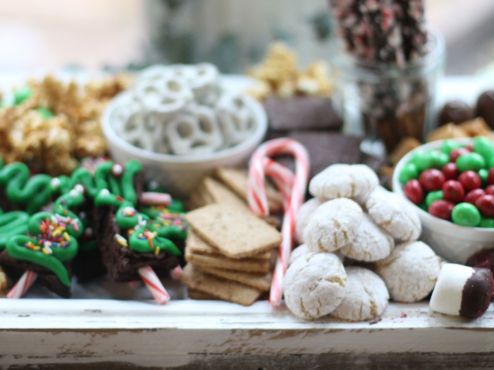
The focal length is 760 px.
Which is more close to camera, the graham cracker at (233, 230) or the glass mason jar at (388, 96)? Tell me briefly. That's the graham cracker.
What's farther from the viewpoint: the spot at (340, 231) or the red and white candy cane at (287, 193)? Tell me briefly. The red and white candy cane at (287, 193) is deeper.
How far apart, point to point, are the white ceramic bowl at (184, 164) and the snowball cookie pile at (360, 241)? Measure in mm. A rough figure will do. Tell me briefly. That's roughly 177 millimeters.
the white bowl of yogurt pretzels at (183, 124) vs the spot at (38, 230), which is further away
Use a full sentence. The more distant is the white bowl of yogurt pretzels at (183, 124).
